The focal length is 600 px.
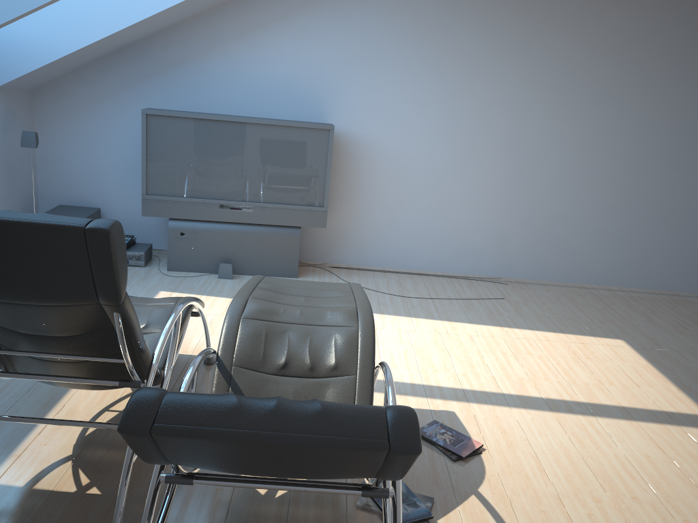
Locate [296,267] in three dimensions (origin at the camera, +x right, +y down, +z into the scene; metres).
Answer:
(-0.50, 0.05, 5.73)

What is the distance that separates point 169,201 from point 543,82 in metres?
3.69

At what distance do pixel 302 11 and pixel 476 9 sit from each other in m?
1.61

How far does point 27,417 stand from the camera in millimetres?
2517

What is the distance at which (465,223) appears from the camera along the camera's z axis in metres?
6.13

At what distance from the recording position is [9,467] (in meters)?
2.68

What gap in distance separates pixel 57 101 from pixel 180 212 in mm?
1650

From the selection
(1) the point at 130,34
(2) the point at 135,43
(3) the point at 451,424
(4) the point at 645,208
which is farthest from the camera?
(4) the point at 645,208

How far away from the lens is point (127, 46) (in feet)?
18.5

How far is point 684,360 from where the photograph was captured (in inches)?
182

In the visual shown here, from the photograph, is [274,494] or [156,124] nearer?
[274,494]

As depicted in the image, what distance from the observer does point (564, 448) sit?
10.6 feet

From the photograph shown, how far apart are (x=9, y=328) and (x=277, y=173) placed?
11.3 feet

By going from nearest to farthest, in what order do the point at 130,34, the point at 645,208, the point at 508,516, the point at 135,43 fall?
the point at 508,516, the point at 130,34, the point at 135,43, the point at 645,208

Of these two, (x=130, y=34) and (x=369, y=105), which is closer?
(x=130, y=34)

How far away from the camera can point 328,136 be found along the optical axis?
548 cm

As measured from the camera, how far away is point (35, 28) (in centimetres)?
493

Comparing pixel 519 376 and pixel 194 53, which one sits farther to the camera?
pixel 194 53

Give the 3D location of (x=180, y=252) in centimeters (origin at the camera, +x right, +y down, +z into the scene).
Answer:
(-155, -9, 558)

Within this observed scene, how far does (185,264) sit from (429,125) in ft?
8.76

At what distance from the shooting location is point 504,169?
19.6ft

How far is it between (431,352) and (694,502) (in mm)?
1864

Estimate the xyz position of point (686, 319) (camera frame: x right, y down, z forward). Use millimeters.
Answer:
(3139, 535, 5617)
